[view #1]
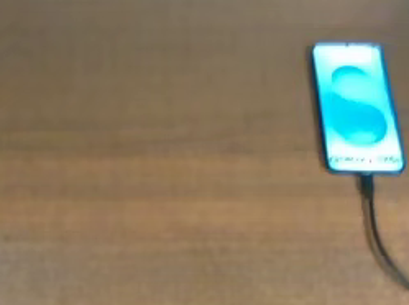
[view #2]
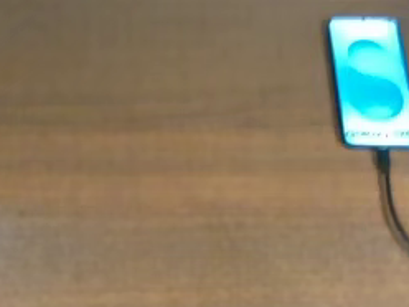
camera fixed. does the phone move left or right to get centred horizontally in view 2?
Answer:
left
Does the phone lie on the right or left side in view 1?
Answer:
right
